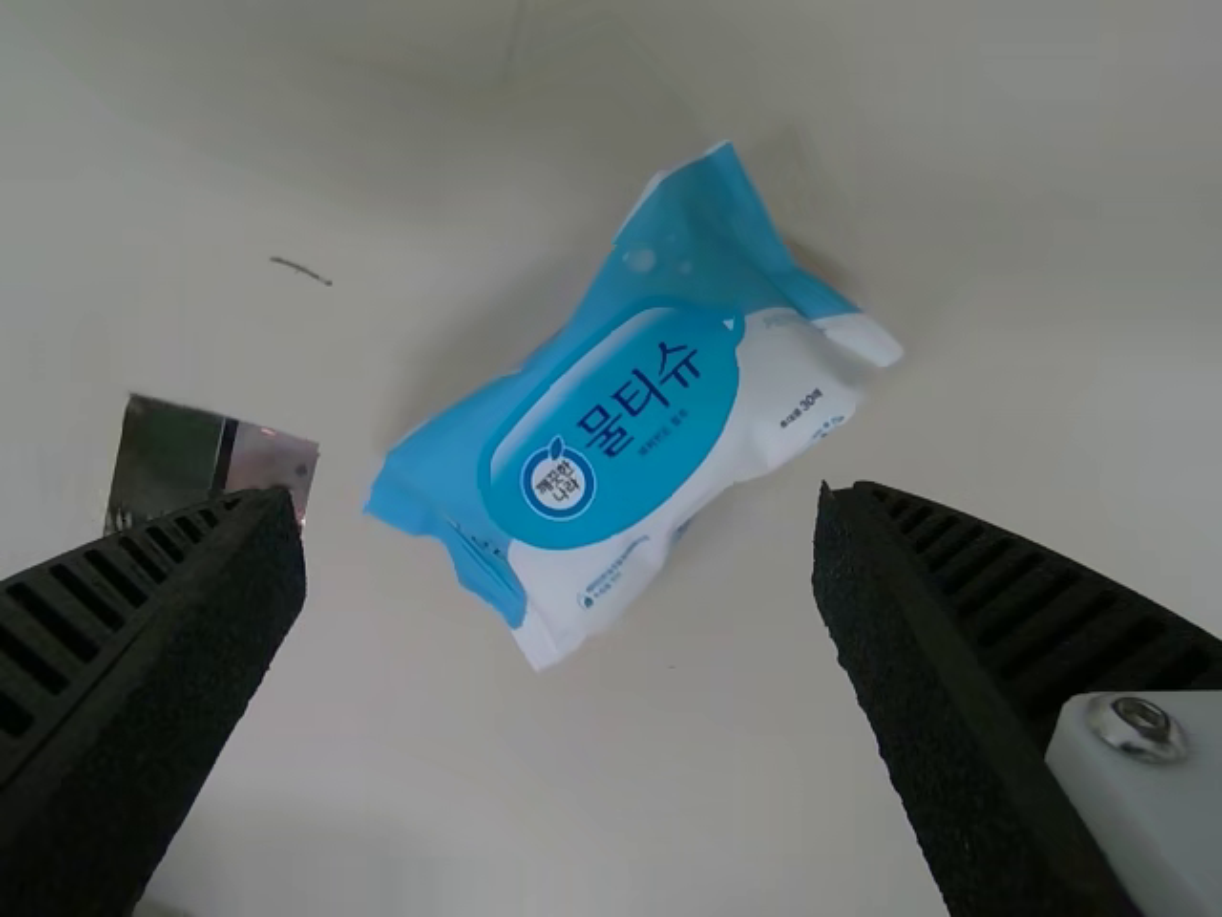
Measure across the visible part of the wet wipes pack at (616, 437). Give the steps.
Actual span ≈ 14.1 cm
Edges: (470, 589), (791, 256)
Apparent span = √((791 - 470)² + (589 - 256)²) = 463 px
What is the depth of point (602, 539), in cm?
20.2
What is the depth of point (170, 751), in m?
0.077
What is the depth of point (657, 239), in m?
0.199
